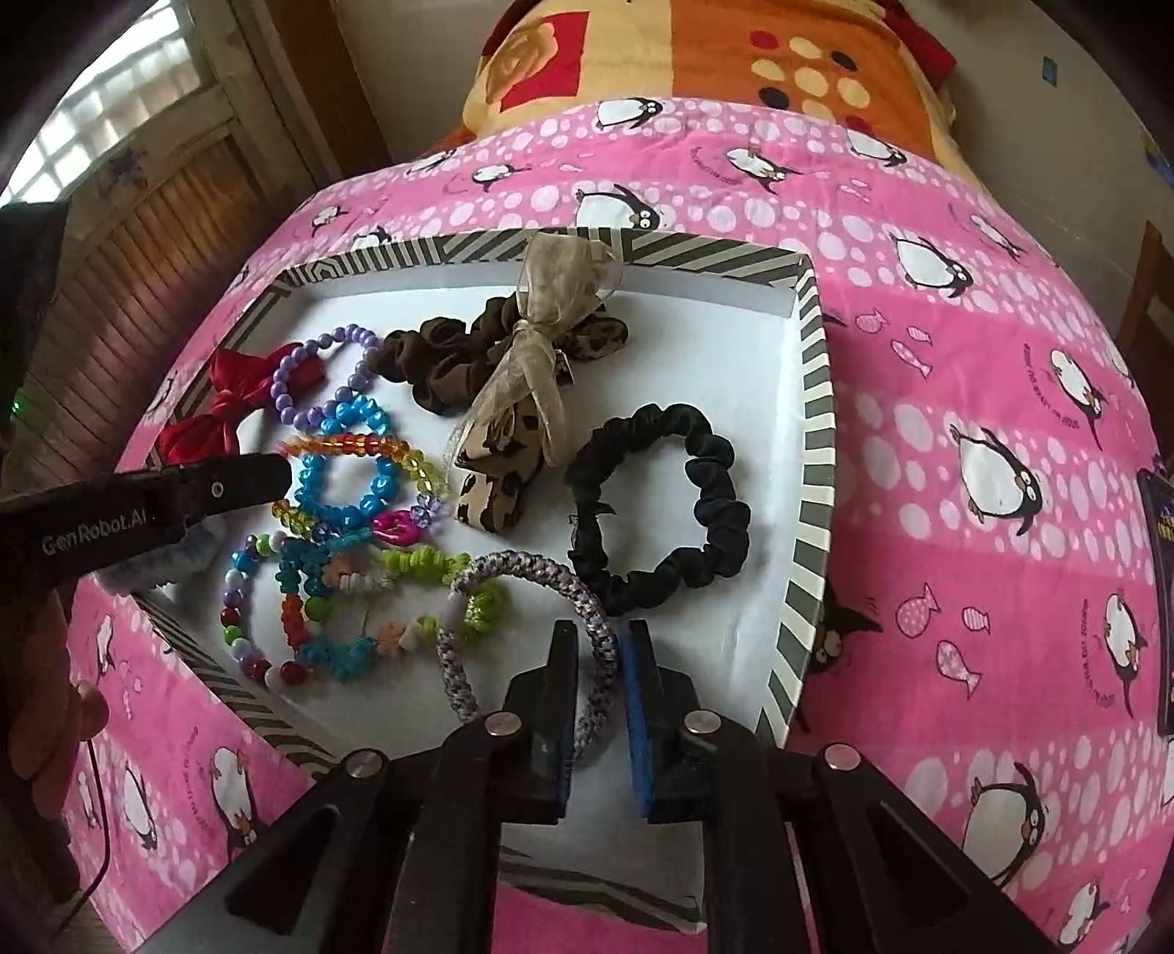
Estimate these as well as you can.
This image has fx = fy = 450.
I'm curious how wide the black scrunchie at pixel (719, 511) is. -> Close to 2.1 in.
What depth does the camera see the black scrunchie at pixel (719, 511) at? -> Looks like 5.2 in.
